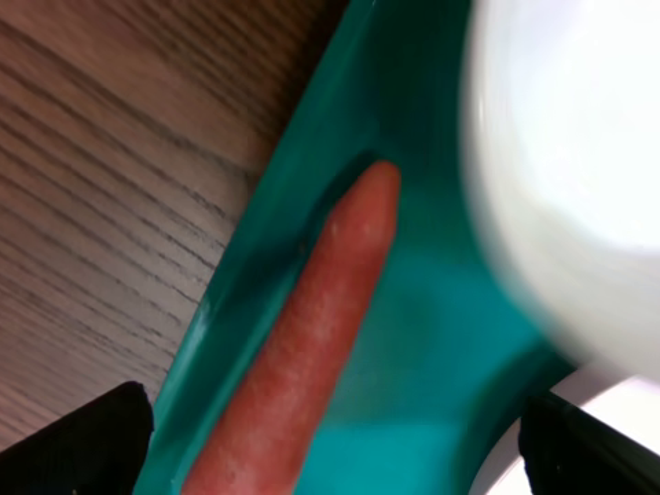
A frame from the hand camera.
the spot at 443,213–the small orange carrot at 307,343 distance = 2 inches
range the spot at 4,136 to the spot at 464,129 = 5 inches
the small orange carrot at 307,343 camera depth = 4 inches
